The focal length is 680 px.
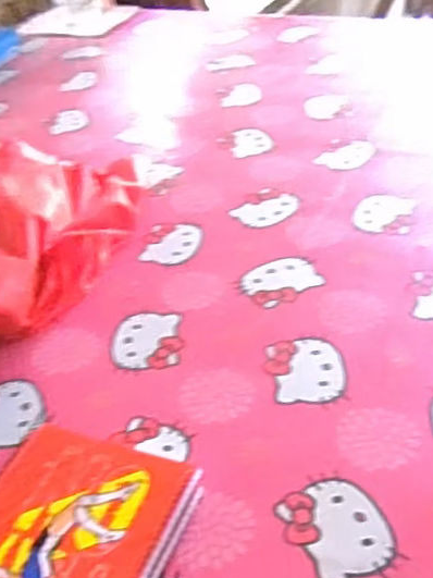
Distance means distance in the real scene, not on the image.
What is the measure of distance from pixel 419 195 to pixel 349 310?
0.213 meters

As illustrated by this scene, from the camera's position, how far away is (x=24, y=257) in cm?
71.1

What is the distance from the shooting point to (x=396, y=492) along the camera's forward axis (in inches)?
19.85

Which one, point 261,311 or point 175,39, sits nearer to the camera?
point 261,311

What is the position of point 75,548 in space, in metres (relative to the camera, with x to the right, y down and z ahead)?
(-0.101, 0.186, 0.489)

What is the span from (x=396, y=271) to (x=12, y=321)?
0.395 m

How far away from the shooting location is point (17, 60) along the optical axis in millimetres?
1344

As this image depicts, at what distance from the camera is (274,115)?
100.7 centimetres

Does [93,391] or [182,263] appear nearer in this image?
[93,391]

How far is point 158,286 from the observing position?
29.03 inches

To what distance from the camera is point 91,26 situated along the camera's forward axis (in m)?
1.442

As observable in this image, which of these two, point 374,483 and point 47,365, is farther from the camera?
point 47,365

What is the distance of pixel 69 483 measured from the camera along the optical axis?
0.530 metres

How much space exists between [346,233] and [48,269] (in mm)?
327

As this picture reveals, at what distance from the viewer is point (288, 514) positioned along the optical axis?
0.506 meters

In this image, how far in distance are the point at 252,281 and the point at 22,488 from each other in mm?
311

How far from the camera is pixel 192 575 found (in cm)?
48.2

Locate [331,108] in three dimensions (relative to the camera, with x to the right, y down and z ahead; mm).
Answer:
(167, -262, 978)

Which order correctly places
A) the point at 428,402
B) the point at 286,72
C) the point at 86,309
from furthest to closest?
the point at 286,72 → the point at 86,309 → the point at 428,402

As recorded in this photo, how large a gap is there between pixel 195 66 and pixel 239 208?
1.517 feet

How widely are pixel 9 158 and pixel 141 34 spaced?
24.88 inches

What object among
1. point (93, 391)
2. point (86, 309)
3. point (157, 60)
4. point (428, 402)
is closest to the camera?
point (428, 402)

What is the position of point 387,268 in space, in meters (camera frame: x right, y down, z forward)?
(0.180, -0.022, 0.702)
